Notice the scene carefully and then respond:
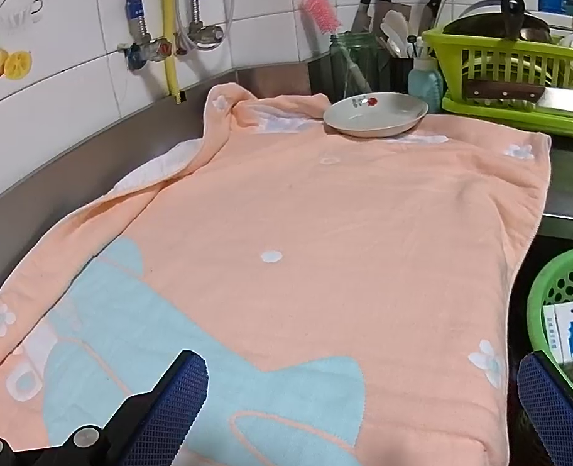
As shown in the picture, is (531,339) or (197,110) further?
(197,110)

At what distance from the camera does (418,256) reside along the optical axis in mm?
341

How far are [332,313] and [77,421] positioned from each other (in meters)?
0.229

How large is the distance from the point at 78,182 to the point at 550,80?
71.4 cm

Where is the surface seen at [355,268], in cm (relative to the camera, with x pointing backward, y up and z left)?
(-34.3, -3.2, -6.1)

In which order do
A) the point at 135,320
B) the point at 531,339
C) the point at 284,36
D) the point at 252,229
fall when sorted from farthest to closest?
the point at 284,36
the point at 252,229
the point at 135,320
the point at 531,339

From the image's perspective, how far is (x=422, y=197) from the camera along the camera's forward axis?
422mm

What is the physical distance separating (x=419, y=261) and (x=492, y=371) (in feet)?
0.422

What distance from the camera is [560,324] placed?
281 millimetres

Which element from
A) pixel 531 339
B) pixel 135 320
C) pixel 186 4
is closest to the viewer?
pixel 531 339

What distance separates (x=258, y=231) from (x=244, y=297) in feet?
0.344

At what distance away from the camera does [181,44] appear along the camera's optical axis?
628 mm

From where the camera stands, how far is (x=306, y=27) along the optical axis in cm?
71.0

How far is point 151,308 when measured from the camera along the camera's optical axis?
1.139 feet

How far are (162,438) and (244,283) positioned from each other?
0.891ft

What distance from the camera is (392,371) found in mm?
244

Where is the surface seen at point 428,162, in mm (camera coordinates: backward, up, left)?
(-491, 97, -188)

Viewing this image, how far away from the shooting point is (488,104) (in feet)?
1.727

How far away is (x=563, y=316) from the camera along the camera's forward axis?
28.4cm

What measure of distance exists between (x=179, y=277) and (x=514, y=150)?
47.4cm

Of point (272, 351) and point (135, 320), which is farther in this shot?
point (135, 320)

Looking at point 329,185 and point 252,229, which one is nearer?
point 252,229

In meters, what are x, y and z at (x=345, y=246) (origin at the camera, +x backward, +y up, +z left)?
(-0.374, -0.013, -0.058)
